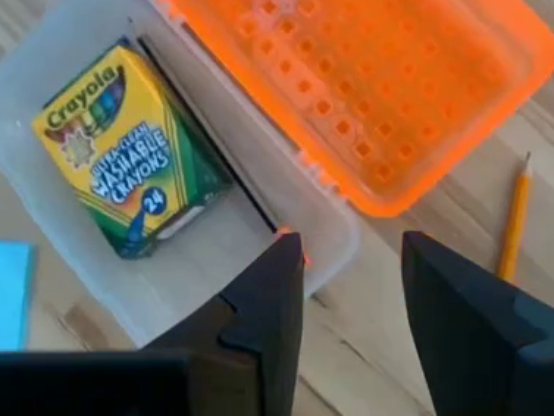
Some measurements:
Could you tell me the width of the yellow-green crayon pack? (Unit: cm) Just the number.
10.2

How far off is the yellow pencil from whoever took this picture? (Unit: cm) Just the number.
26.3

